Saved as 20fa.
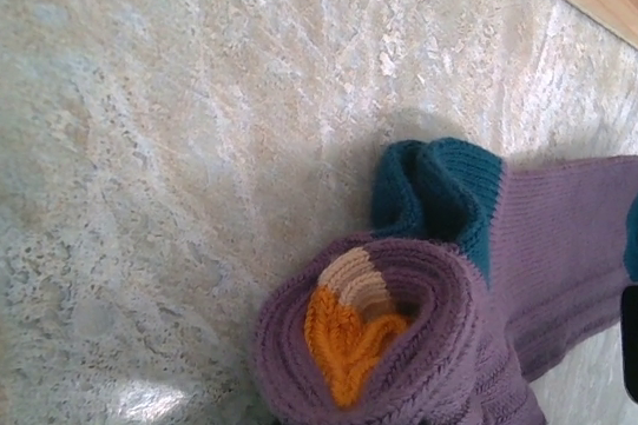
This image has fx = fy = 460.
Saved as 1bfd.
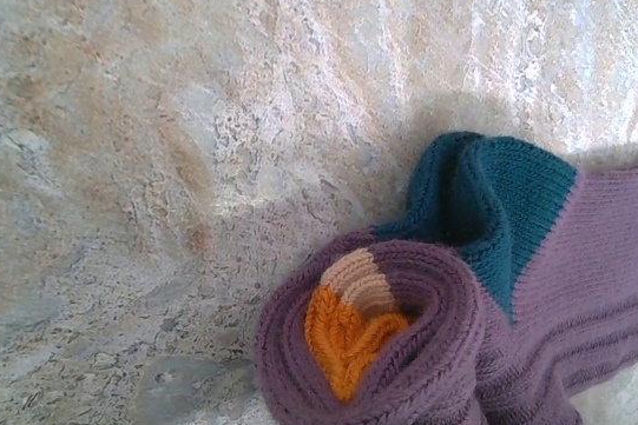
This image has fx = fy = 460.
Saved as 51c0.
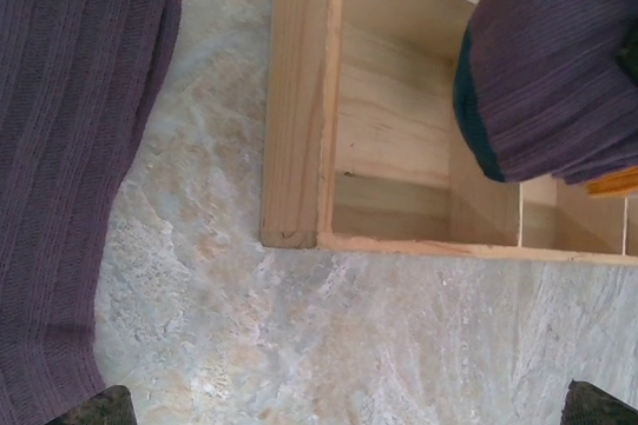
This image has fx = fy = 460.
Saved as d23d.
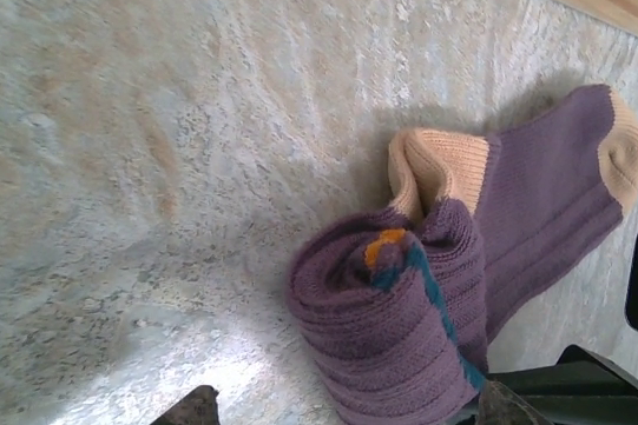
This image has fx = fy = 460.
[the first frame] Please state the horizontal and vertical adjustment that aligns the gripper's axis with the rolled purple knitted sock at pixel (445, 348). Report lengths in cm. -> right: 1.5 / up: 2.5
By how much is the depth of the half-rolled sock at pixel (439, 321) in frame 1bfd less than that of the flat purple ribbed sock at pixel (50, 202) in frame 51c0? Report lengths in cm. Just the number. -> 6.8
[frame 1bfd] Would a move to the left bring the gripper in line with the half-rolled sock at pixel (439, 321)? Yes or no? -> no
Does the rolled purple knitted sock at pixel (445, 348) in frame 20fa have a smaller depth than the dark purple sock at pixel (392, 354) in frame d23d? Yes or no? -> yes
